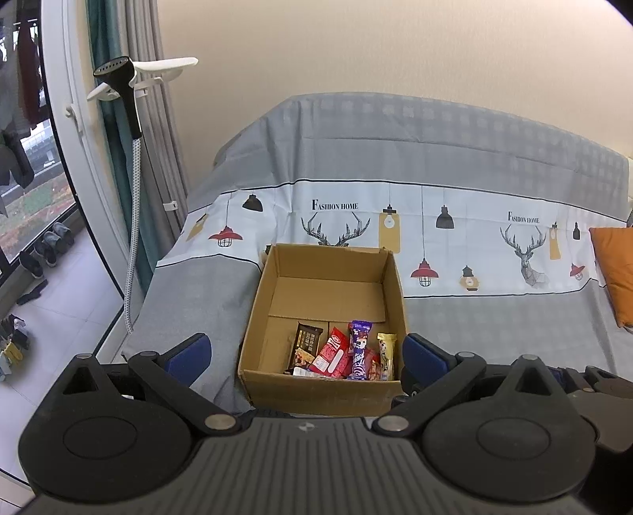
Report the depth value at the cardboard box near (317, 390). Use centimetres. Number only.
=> 45.0
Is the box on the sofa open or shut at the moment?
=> It is open, with its contents visible.
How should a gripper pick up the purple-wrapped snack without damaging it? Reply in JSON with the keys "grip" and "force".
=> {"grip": "pinch it across its narrow sides near the upper end", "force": "gentle, so the contents aren't crushed"}
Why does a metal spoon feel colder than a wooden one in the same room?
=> Metal conducts heat away from your hand faster than wood does.
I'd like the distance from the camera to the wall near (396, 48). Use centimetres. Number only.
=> 72.3
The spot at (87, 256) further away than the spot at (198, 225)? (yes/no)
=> yes
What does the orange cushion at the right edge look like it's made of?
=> Leather or faux leather
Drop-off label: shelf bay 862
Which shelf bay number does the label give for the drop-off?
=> Bay 862
